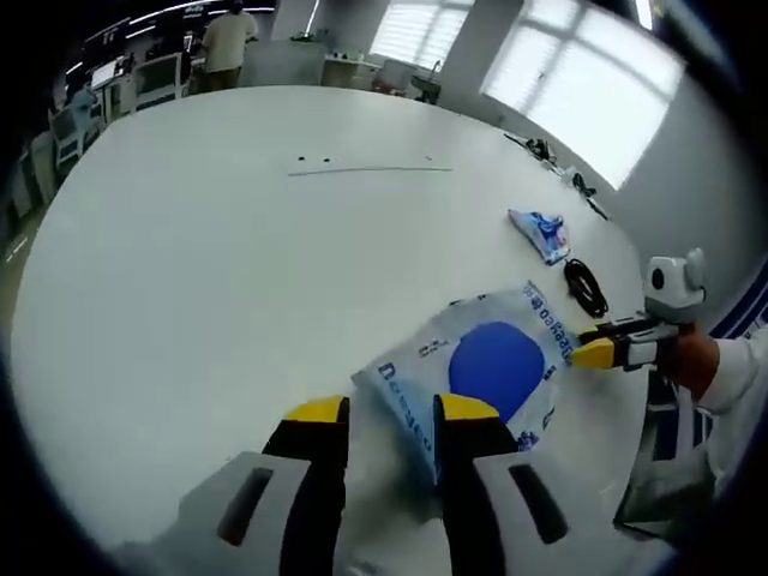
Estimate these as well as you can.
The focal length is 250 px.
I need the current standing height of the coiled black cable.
1.7 cm
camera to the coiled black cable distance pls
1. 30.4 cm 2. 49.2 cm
1
